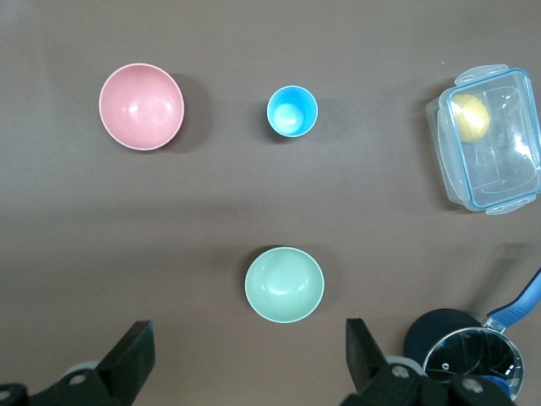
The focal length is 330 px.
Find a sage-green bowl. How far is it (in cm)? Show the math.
Pixel: (284, 284)
Edges: (244, 285), (324, 285)
Size in the image = 324 - 244 = 80 px
Real size ~ 14.3 cm
Depth = focal length * real size / size in the image = 330 * 14.3 / 80 = 59.0 cm
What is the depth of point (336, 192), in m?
0.590
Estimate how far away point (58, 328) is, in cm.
61.4
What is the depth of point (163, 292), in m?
0.611
